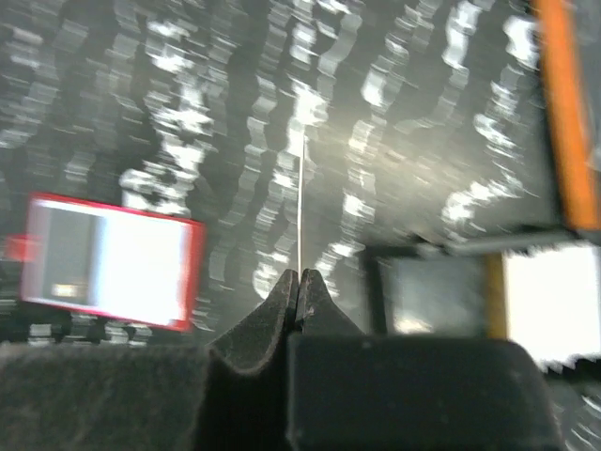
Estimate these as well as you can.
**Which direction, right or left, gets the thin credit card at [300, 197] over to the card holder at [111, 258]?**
Left

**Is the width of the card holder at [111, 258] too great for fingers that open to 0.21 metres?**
No

